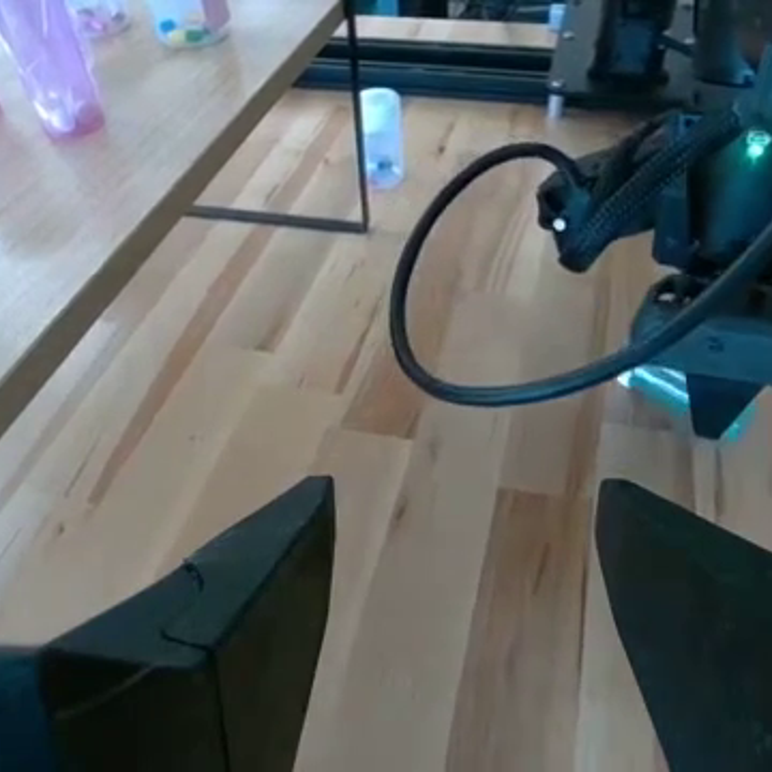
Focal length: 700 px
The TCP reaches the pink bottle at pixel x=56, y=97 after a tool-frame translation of 0.142 m to the left, 0.070 m up and 0.175 m forward.
